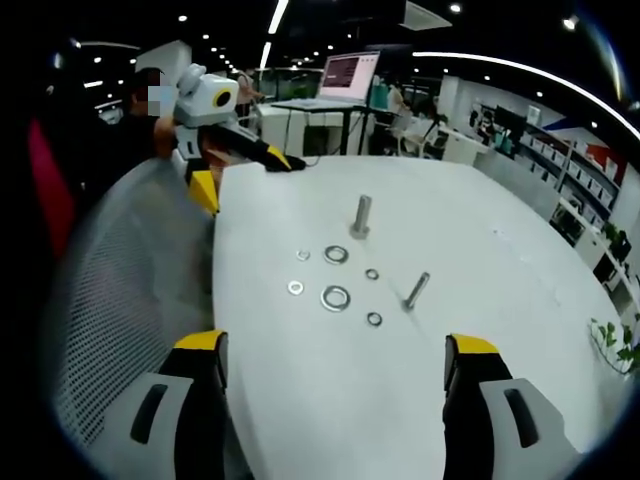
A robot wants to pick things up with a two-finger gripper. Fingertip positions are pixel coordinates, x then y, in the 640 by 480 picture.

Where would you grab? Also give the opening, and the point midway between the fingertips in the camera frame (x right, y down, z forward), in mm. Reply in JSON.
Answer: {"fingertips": [[346, 212], [378, 218]], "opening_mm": 50, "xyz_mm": [53, -45, 319]}

